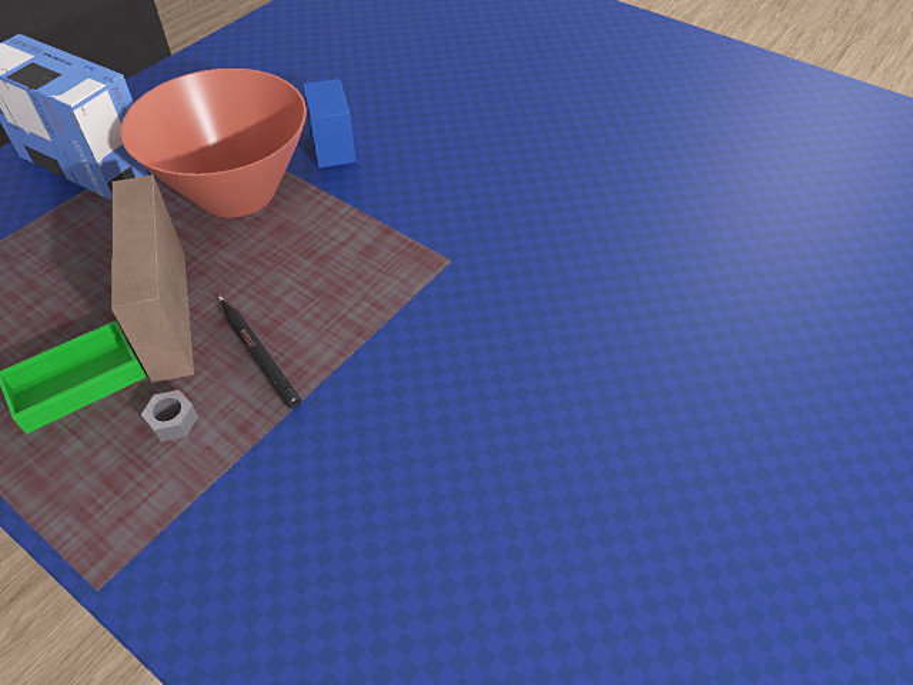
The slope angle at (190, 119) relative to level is 63 degrees.
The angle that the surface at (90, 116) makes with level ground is 90 degrees.
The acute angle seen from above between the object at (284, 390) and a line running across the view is 54 degrees.
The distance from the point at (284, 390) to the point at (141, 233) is 16.0 cm.
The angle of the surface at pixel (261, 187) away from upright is 28 degrees.
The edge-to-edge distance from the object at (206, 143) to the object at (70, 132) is 1.0 cm.
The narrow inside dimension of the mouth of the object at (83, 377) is 4.4 cm.
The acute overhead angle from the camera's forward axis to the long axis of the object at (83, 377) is 55 degrees.
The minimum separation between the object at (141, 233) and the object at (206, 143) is 1.1 cm.
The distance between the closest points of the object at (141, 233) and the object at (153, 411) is 2.5 cm.
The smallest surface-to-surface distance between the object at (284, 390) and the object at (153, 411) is 5.9 cm.
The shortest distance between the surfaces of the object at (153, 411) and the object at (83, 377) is 3.4 cm.
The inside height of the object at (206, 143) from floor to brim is 8.0 cm.
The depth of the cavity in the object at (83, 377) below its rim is 2.0 cm.
